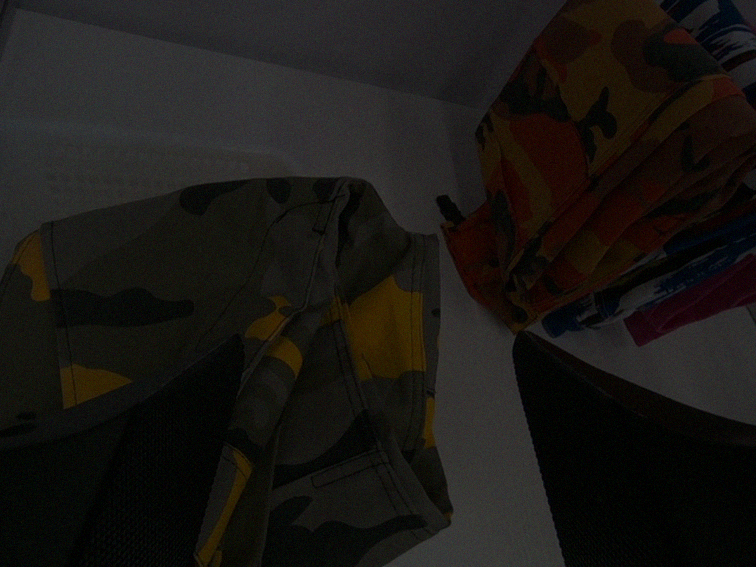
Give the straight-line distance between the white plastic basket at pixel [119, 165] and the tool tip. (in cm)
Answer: About 34.8 cm
